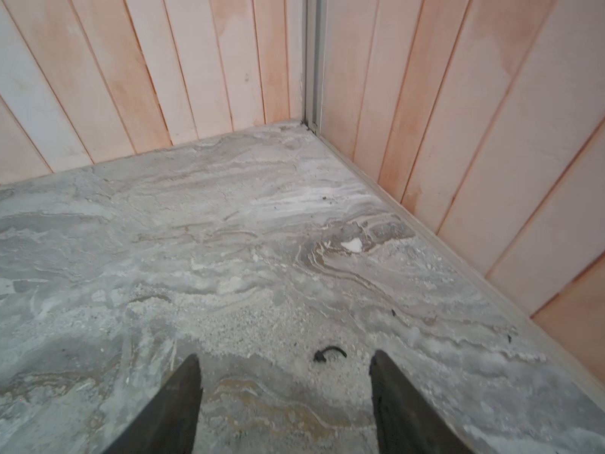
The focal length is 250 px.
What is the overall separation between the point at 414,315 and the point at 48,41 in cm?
54.4

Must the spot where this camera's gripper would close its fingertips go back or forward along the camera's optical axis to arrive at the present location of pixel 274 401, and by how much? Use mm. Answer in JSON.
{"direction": "forward", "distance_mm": 79}

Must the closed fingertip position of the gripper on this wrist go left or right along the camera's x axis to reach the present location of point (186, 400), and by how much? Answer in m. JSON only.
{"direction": "left", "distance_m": 0.026}

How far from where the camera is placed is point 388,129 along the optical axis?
378 mm

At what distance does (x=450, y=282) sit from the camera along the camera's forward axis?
0.241 metres

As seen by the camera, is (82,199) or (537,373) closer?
(537,373)

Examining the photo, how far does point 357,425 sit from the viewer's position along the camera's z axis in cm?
16.6

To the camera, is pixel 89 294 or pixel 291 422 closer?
pixel 291 422

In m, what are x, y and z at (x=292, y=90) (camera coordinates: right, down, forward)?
(-0.023, -0.252, 0.495)

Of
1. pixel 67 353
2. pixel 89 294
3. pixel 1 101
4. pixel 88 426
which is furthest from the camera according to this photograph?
pixel 1 101

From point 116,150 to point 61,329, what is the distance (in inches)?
12.82

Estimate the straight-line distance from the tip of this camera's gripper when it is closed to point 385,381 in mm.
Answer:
37

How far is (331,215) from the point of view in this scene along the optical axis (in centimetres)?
30.2

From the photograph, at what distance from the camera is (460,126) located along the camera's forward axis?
28.4cm

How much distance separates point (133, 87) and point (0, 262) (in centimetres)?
28.7

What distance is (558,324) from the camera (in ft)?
0.830

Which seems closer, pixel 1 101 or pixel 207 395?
pixel 207 395

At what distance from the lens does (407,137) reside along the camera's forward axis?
35.1 centimetres

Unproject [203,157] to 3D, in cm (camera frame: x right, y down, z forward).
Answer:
(-16.3, -10.7, 40.2)

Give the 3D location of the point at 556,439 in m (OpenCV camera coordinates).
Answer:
(0.150, 0.118, 0.167)

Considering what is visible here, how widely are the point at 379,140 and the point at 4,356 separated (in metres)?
0.473

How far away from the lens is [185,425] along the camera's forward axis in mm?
76

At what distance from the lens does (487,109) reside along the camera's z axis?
25.7 cm

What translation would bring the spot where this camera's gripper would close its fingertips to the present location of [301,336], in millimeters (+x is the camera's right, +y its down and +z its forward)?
(8, 33, 110)

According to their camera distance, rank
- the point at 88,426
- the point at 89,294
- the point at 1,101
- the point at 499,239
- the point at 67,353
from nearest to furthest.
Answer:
the point at 88,426
the point at 67,353
the point at 89,294
the point at 499,239
the point at 1,101

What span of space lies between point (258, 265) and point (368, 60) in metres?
0.320

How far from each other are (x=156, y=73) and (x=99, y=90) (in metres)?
0.089
